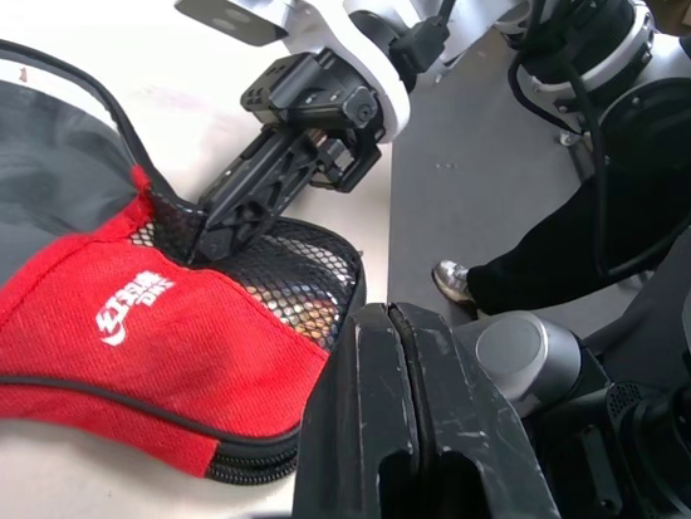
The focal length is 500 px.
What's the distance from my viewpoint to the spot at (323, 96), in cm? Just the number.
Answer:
21.4
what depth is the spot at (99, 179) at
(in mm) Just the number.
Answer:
224
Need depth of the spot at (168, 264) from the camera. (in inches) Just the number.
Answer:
8.4
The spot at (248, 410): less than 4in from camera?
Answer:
No
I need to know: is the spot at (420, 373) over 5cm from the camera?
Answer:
Yes
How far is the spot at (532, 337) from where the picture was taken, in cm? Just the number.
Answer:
36.4
